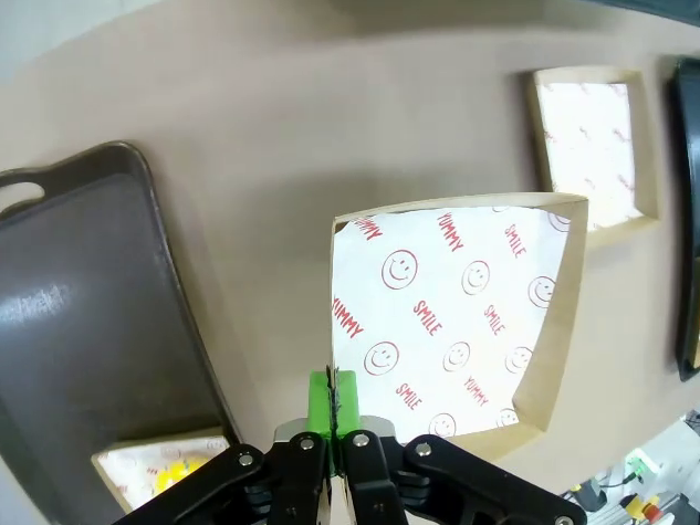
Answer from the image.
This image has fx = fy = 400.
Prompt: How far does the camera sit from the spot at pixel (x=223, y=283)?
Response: 11.3 in

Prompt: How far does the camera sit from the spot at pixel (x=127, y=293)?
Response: 10.8 in

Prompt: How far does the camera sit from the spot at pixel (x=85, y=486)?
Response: 11.9 in

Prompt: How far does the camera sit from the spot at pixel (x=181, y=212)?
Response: 10.7 in

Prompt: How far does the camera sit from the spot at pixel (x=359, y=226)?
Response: 6.0 in

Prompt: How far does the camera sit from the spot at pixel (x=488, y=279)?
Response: 7.1 in

